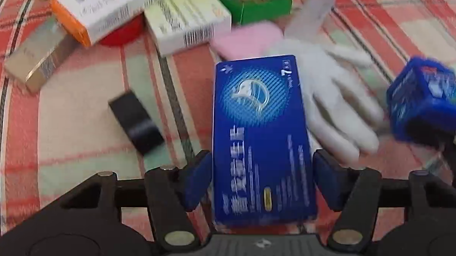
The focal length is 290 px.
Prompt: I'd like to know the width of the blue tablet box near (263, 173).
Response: About 2.0 inches.

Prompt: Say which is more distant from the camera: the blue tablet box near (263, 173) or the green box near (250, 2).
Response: The green box.

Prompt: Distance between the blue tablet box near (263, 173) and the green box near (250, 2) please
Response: About 6.4 inches.

